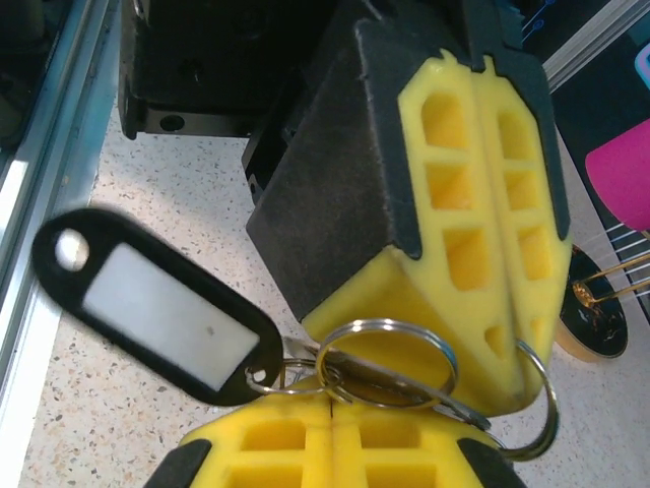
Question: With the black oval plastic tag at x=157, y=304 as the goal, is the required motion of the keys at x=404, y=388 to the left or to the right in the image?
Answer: left

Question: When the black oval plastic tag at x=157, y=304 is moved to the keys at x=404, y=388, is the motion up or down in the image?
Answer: down

